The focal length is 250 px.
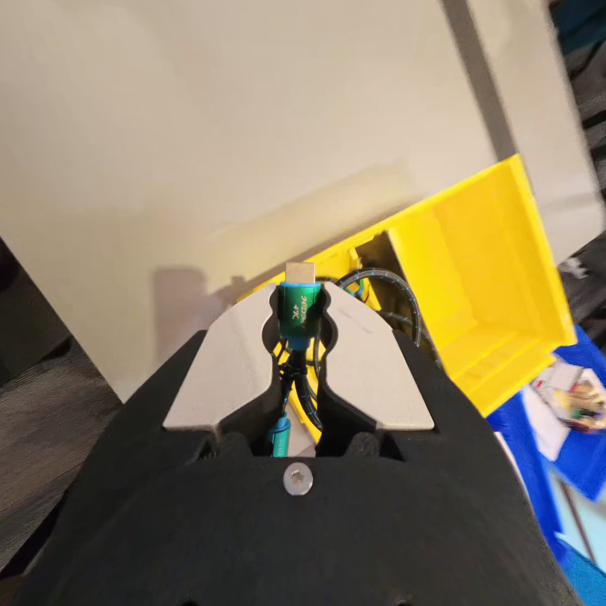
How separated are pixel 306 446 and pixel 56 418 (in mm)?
1203

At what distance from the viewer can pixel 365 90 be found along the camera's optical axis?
31.2 centimetres

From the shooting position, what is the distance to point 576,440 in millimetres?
544

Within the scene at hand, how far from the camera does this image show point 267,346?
9.3 cm

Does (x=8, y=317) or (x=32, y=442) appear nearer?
(x=8, y=317)

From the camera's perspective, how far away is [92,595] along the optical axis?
37mm

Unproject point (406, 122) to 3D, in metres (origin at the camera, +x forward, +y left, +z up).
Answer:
(0.329, -0.134, 0.234)

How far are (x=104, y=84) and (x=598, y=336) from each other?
2.749 meters

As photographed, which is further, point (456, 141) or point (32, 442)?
point (32, 442)

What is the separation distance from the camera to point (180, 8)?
0.254 metres

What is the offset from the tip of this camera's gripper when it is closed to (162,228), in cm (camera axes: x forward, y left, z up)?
(11.4, 14.2, 6.7)

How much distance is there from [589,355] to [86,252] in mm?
789

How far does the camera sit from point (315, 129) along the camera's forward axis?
297 millimetres

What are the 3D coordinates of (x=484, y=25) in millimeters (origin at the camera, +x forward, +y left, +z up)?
(356, -255, 388)

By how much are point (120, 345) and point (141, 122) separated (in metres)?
0.221

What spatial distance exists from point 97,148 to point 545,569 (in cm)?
36.1

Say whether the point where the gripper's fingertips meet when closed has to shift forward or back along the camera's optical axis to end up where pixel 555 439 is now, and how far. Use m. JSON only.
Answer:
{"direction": "forward", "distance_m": 0.405}

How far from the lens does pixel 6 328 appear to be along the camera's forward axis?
0.291 m

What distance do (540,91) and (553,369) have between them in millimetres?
488

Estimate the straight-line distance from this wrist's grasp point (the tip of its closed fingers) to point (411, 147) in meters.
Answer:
0.307

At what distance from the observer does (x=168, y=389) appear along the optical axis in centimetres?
7.2

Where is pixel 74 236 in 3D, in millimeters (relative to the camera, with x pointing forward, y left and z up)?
(238, 214, 62)

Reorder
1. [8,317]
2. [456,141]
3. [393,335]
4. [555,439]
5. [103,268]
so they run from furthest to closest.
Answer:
[555,439], [456,141], [8,317], [103,268], [393,335]

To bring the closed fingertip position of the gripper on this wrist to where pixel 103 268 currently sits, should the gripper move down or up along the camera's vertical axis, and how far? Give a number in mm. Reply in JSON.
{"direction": "up", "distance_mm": 25}

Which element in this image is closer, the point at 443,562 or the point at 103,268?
the point at 443,562

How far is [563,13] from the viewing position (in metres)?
1.295

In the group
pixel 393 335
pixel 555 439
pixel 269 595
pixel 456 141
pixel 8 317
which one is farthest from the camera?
pixel 555 439
